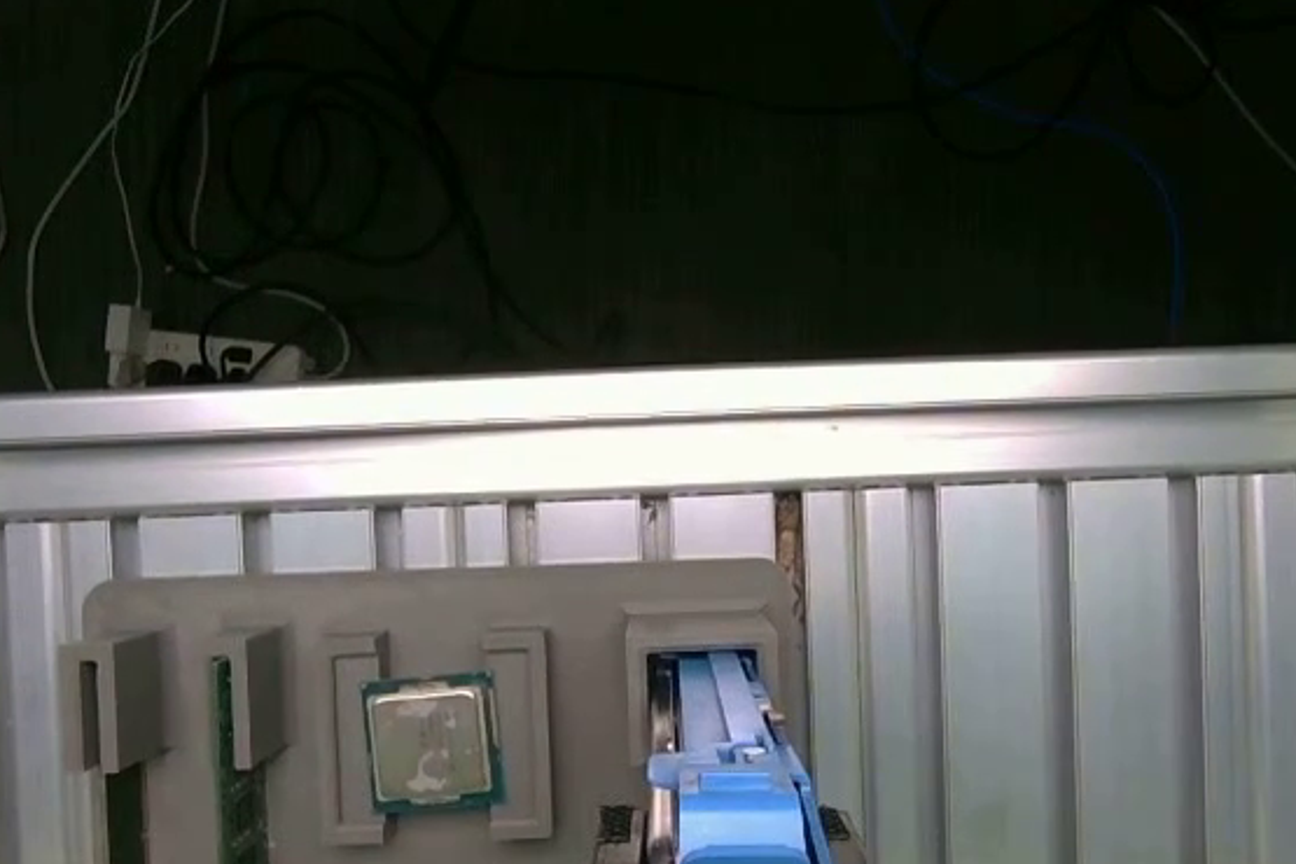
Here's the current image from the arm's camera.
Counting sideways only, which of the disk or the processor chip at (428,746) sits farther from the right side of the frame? the processor chip
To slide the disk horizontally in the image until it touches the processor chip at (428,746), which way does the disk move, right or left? left
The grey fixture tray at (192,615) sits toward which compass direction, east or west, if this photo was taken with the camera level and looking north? west
